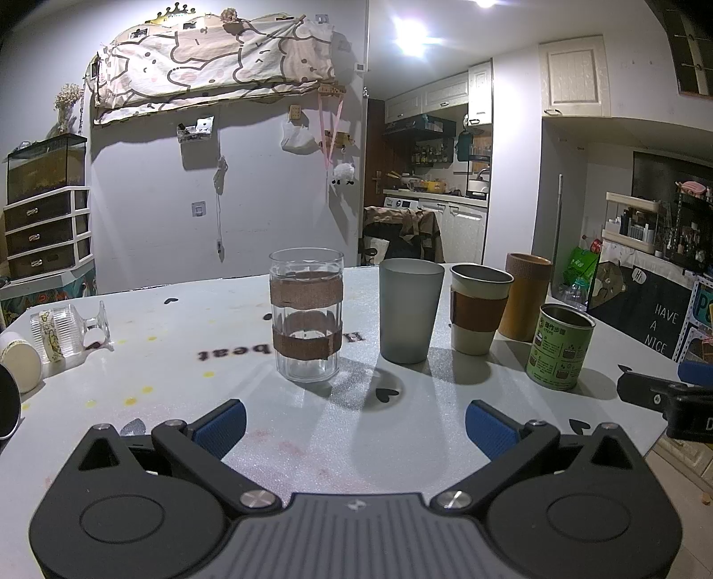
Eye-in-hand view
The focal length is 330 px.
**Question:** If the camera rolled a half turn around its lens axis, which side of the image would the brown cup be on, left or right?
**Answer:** Left

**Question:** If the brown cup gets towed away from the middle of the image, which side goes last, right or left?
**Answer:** Left

